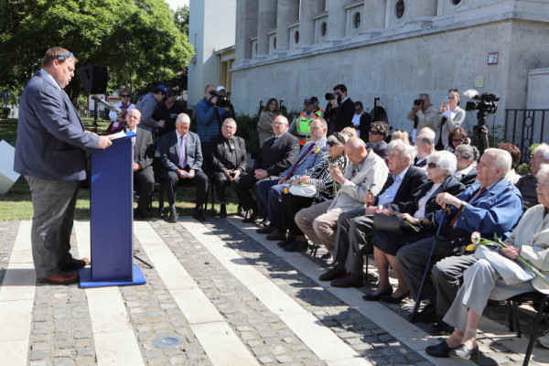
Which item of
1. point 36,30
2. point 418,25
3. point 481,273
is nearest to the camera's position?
point 481,273

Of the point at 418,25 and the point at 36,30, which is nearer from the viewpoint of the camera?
the point at 418,25

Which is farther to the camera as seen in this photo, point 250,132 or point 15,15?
point 15,15

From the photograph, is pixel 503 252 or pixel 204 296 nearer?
pixel 503 252

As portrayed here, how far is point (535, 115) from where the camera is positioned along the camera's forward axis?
10.3 meters

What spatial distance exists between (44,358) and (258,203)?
5135mm

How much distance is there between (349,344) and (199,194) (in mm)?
5471

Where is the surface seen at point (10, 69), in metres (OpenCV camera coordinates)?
(-11.49, -4.92, 25.11)

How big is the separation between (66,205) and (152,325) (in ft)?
5.71

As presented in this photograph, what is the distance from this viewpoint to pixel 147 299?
18.3ft

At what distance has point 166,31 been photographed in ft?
91.3

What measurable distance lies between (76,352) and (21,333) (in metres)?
0.65

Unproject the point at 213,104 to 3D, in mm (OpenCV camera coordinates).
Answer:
(-1214, -1561, 11508)

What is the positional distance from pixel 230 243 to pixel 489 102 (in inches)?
172

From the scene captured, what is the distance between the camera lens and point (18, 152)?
18.6ft

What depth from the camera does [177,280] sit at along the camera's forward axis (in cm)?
623

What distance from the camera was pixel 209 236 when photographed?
27.6 ft

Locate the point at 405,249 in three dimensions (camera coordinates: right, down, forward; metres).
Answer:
(1.21, 0.61, 5.32)

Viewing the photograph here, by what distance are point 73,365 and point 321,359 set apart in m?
1.80

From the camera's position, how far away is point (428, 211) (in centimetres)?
552

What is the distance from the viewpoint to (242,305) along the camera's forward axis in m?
5.51

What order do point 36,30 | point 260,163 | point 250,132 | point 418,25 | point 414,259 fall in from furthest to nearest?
1. point 36,30
2. point 250,132
3. point 418,25
4. point 260,163
5. point 414,259

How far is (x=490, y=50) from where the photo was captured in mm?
10906
